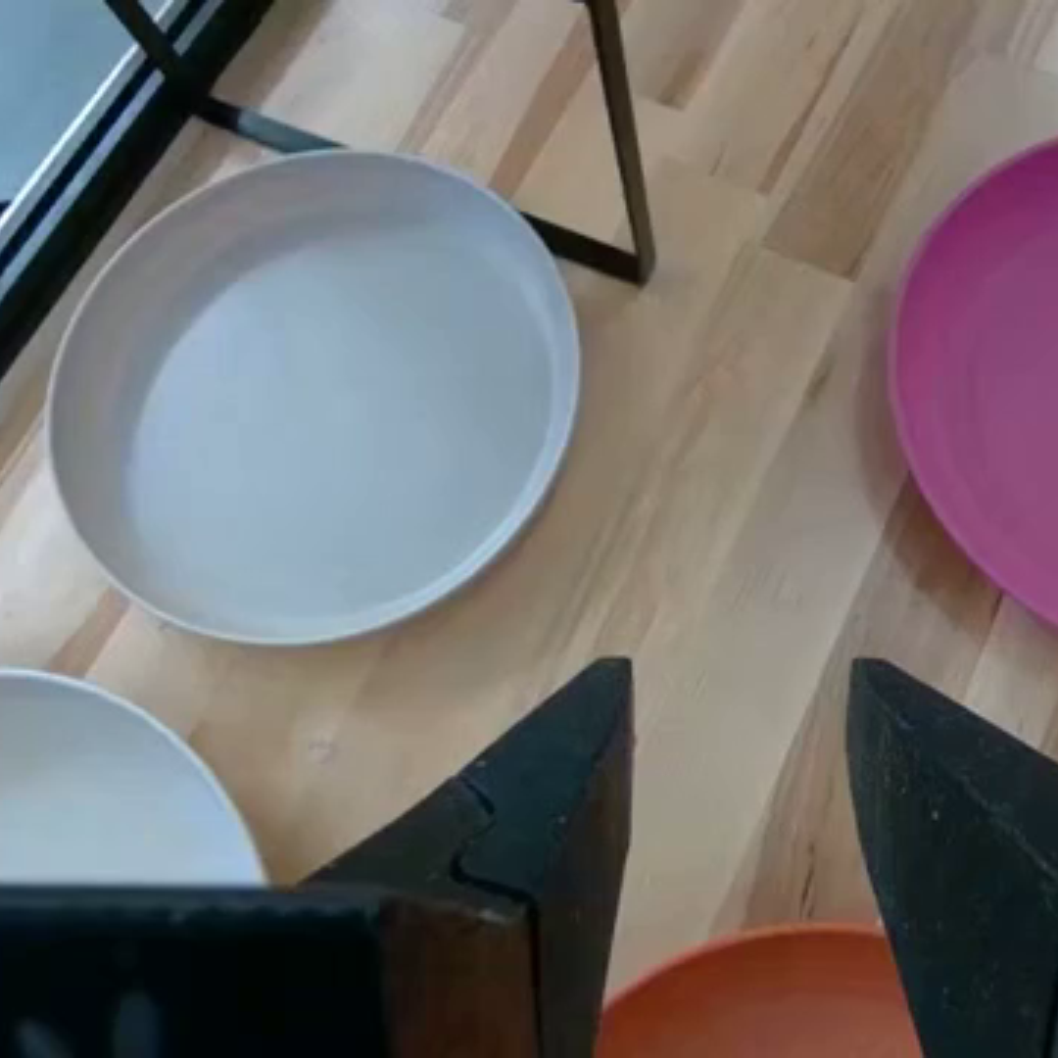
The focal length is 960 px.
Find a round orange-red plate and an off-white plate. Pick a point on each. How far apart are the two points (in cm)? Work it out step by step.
Round orange-red plate: pixel (789, 988), depth ~ 27.0 cm
Off-white plate: pixel (312, 398), depth ~ 34.7 cm
Difference in the image plane ~ 24.3 cm
Depth difference = 34.7 - 27.0 = 7.7 cm
Straight-line distance = sqrt(difference in the image plane**2 + depth difference**2) = sqrt(24.3**2 + 7.7**2) = 25.5 cm
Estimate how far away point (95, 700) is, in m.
0.30
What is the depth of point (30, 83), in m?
1.53
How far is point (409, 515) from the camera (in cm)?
33.2
